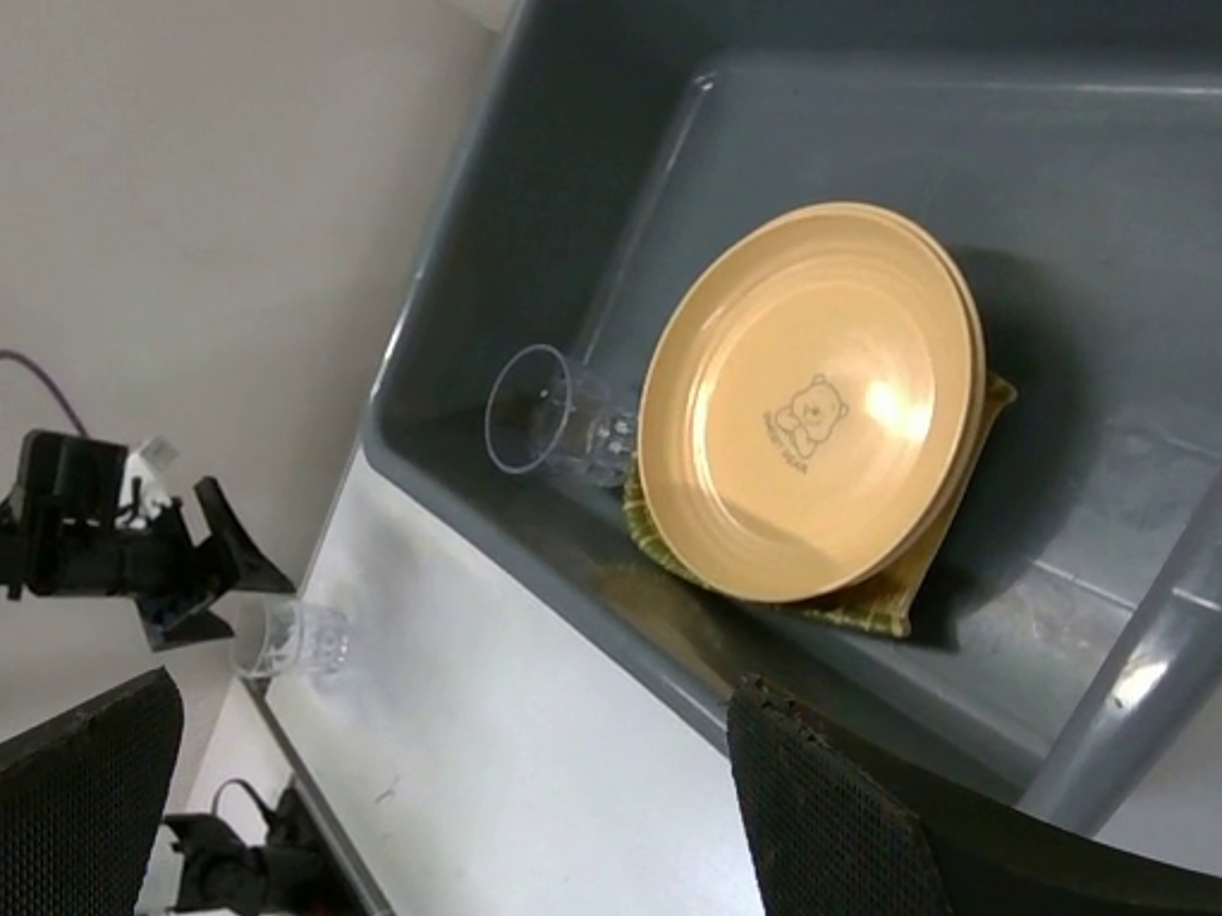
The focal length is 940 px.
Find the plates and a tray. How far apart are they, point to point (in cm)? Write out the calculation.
Plates: at (807, 402), depth ~ 49.0 cm
Tray: at (876, 603), depth ~ 45.7 cm
Difference in the image plane ~ 10.6 cm
Depth difference = 49.0 - 45.7 = 3.3 cm
Distance = sqrt(difference in the image plane**2 + depth difference**2) = sqrt(10.6**2 + 3.3**2) = 11.1 cm
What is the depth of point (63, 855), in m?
0.107
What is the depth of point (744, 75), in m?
0.614
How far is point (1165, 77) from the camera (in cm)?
41.7
